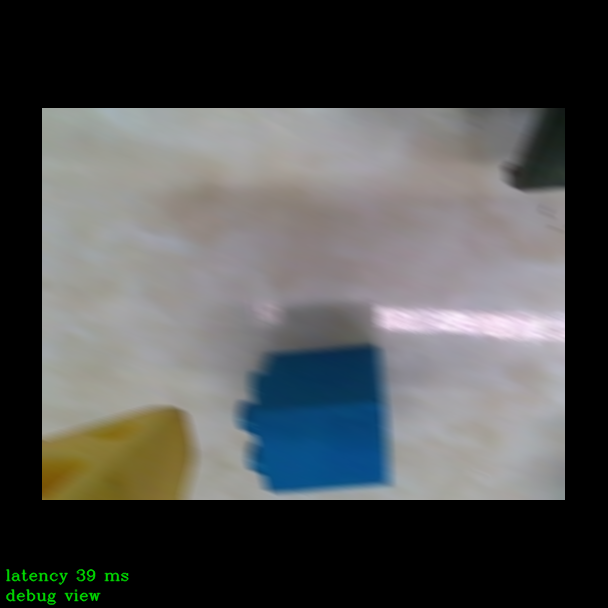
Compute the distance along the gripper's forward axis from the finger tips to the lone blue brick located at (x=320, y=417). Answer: Around 39 millimeters.
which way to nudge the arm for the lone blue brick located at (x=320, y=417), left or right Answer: Left.
